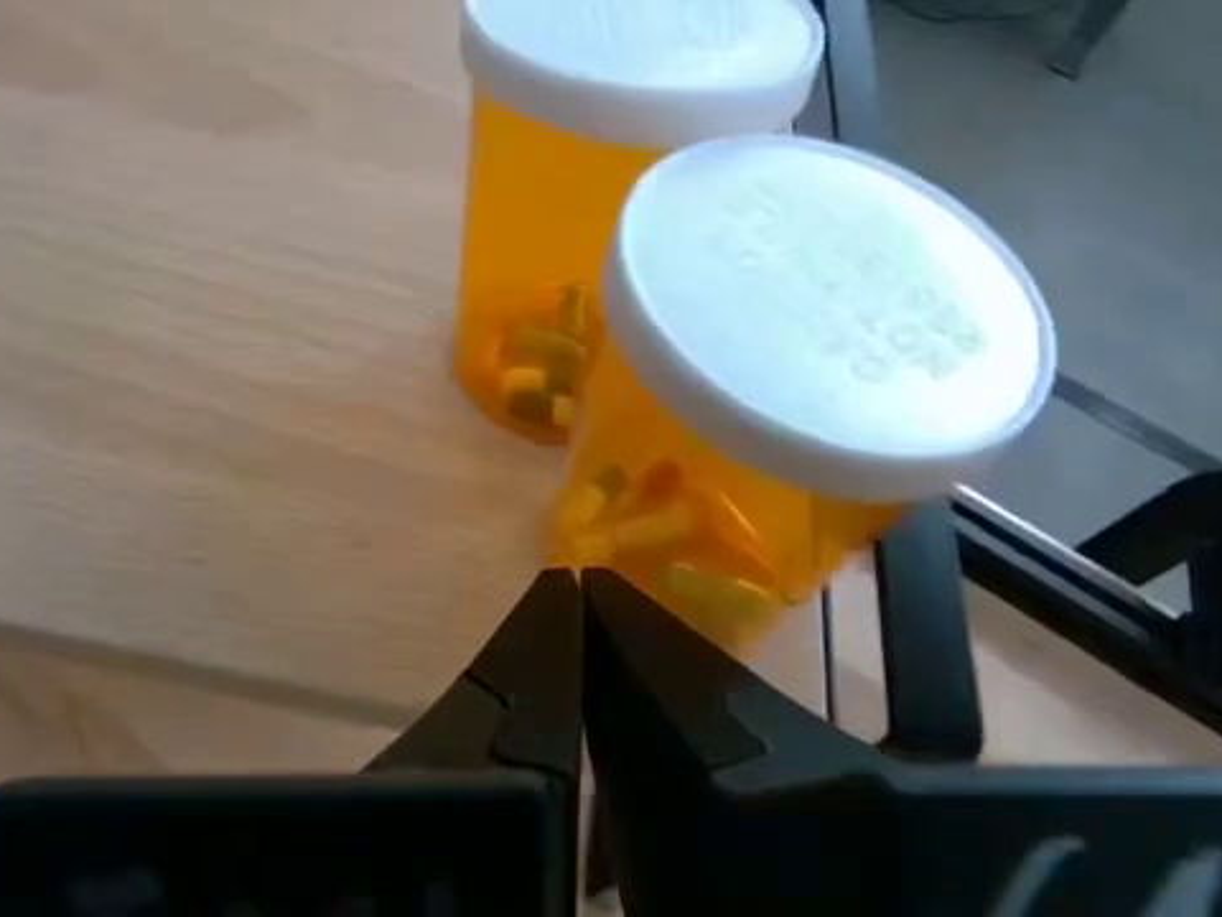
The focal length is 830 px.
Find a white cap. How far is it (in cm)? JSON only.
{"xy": [831, 322], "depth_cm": 7.8}
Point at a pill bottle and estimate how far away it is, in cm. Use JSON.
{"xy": [614, 80], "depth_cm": 9.2}
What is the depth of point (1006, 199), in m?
1.991
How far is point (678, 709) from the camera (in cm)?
6.7
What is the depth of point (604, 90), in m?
0.092
